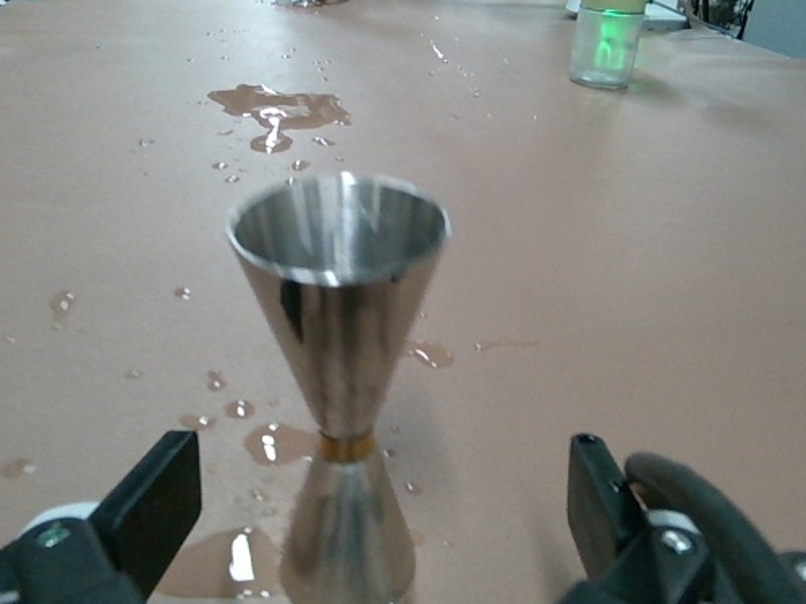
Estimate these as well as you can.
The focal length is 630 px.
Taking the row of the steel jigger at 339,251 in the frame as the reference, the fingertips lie below it.
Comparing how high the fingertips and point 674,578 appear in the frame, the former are higher.
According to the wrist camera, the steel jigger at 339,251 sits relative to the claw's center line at 5.8cm up.
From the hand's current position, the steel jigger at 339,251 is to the left.
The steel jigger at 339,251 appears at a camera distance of 15.1cm.
